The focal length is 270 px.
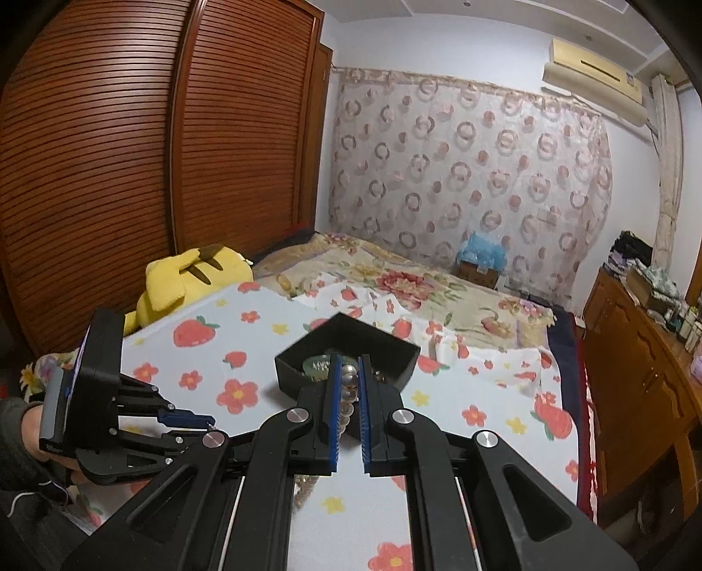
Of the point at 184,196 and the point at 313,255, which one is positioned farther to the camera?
the point at 313,255

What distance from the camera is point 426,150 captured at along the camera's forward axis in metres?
1.795

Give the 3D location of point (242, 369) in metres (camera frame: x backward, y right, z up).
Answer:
(-0.341, -0.147, -0.100)

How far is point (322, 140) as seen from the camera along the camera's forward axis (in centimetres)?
212.6

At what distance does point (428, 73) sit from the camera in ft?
4.904

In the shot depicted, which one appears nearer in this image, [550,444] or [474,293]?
[550,444]

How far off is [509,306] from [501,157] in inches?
46.43

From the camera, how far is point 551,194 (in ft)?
4.724

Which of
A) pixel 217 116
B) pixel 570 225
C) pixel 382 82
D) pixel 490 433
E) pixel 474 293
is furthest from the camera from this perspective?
pixel 382 82

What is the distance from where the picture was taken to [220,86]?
69.3cm

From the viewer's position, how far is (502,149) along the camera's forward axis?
59.76 inches

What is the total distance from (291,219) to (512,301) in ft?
4.037

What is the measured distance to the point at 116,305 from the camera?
695mm

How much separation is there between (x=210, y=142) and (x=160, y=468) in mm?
1032

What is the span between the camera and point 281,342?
0.399 metres

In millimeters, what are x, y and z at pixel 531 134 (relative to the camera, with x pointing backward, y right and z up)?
(-1343, 1300, 1159)

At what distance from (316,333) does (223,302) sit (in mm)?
239
